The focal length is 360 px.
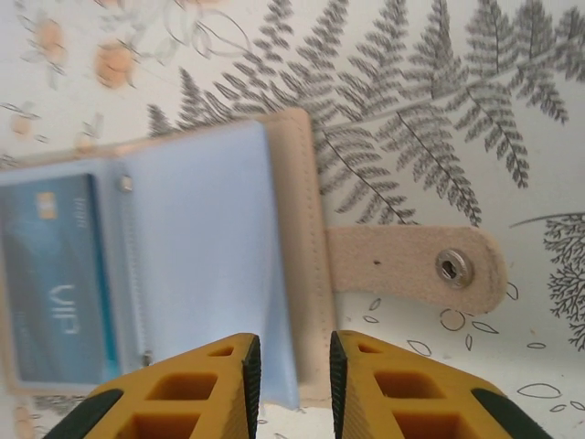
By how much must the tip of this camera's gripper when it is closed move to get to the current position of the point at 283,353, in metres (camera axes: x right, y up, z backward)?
(-0.004, -0.014, -0.034)

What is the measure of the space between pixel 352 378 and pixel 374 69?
95 mm

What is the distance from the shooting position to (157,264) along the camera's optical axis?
0.455 feet

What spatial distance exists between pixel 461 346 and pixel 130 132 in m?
0.15

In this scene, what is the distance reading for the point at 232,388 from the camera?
6.4 cm

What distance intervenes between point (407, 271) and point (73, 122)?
0.494 feet

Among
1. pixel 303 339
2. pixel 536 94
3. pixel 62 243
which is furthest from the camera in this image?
pixel 62 243

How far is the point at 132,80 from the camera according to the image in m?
0.15

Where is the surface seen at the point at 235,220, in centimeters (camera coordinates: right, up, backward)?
(-2.1, -0.1, -12.9)

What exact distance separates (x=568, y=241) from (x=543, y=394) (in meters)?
0.05

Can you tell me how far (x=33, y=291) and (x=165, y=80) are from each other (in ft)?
0.35

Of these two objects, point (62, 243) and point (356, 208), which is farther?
point (62, 243)

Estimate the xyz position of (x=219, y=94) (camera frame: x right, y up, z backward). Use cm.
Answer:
(-2.8, 4.7, -13.5)

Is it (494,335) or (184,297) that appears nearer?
(494,335)

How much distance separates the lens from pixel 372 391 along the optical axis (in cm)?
6.3

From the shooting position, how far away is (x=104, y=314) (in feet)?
0.48

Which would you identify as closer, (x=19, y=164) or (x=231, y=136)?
(x=231, y=136)

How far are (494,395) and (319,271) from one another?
69 millimetres

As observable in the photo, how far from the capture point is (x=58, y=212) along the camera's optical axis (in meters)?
0.15

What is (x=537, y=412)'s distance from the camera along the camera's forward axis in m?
0.11

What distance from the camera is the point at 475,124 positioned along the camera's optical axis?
11.1cm

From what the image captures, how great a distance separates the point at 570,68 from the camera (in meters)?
0.10

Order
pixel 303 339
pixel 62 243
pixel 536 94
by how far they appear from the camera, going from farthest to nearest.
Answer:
pixel 62 243 → pixel 303 339 → pixel 536 94

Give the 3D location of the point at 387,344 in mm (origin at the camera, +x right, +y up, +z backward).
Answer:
(21, -29, -82)

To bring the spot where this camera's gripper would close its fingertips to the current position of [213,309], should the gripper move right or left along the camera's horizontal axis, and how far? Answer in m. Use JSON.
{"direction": "left", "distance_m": 0.030}

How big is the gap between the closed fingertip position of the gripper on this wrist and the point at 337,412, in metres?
0.02

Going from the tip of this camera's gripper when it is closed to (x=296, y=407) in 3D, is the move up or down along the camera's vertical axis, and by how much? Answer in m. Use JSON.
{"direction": "down", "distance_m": 0.035}
